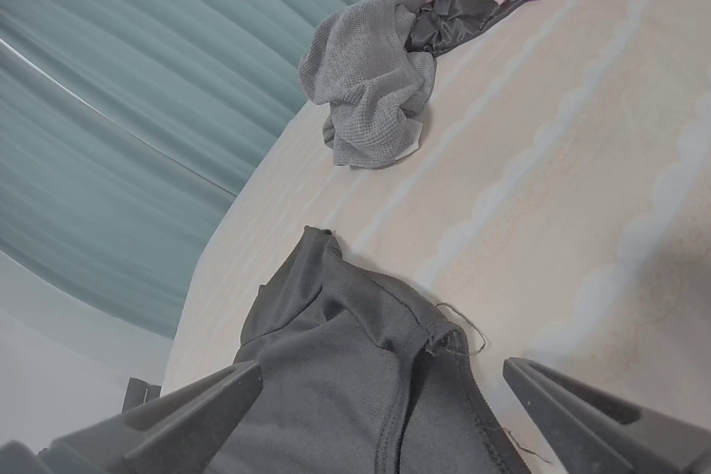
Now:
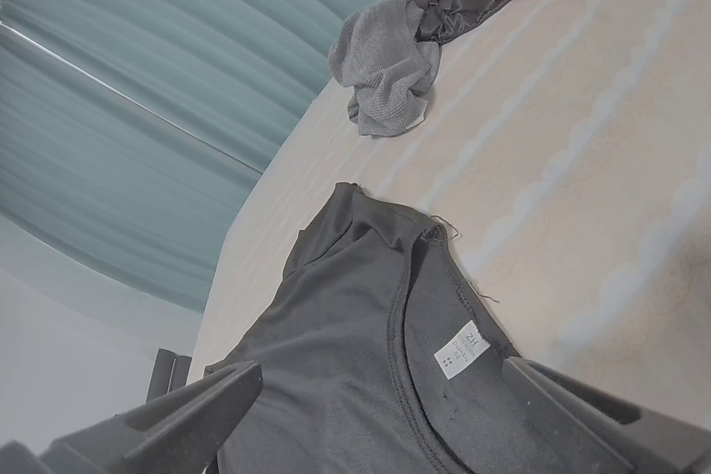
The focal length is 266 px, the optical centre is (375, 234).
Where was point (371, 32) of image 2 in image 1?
[351, 36]
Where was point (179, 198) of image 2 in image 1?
[151, 220]
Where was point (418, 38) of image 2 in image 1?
[409, 48]
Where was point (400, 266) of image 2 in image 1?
[391, 377]
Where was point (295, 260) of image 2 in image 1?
[254, 324]
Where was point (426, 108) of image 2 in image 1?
[421, 132]
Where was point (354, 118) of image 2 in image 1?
[329, 143]
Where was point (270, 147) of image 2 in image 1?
[248, 169]
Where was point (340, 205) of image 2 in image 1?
[308, 260]
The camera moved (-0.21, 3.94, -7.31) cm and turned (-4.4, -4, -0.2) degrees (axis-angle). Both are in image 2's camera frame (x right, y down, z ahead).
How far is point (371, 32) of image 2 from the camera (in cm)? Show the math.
In image 1: (351, 36)
Lens distortion: too large to triangulate
Depth ≈ 29.9 cm
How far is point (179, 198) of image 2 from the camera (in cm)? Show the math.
In image 1: (151, 220)
Lens distortion: too large to triangulate
Depth ≈ 152.6 cm
